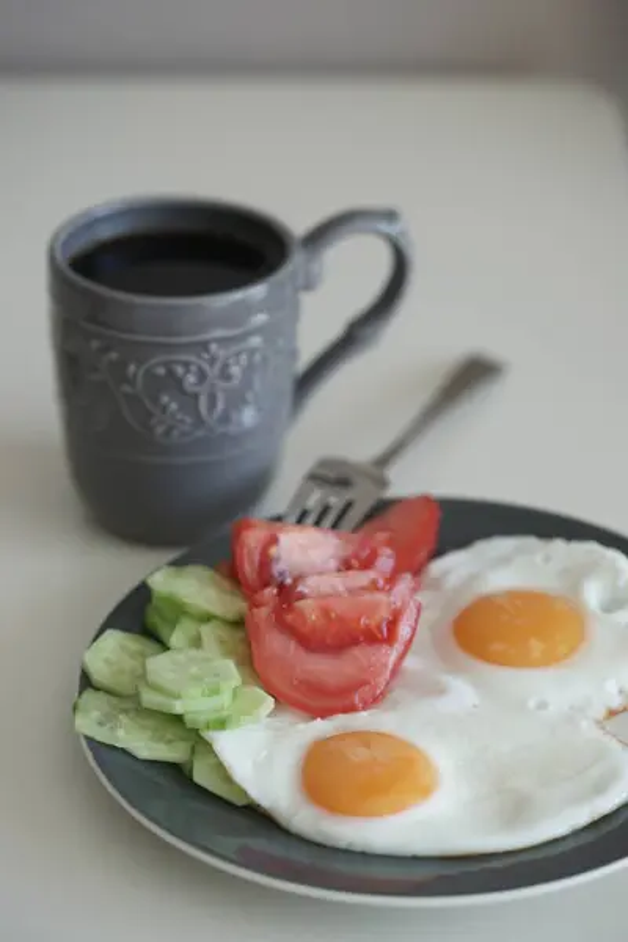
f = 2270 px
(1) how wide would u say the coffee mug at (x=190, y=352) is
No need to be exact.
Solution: That'd be about 10 centimeters.
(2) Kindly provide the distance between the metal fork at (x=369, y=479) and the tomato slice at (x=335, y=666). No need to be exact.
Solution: Close to 13 centimeters.
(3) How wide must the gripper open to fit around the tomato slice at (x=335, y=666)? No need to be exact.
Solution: Best guess: 4 centimeters.
